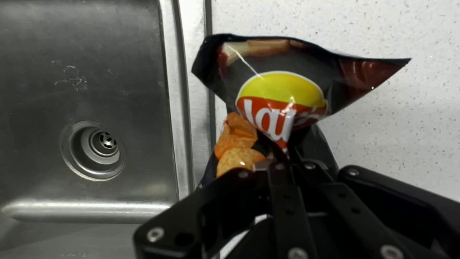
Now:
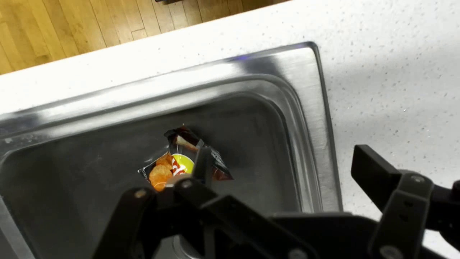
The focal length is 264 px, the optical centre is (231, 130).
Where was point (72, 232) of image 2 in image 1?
out of view
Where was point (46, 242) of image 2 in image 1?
out of view
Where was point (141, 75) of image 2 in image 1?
out of view
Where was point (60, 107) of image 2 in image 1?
out of view
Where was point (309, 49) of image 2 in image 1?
out of view
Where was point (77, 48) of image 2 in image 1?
out of view
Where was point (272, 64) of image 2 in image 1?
out of view
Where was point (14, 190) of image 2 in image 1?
out of view
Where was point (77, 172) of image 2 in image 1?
out of view
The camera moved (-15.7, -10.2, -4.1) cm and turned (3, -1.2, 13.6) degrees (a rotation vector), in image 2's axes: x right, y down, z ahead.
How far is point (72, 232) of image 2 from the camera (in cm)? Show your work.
In image 1: out of view, so can't triangulate
Depth by eye ≈ 42.6 cm
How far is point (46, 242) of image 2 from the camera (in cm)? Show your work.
In image 1: out of view, so can't triangulate
Depth by eye ≈ 37.0 cm
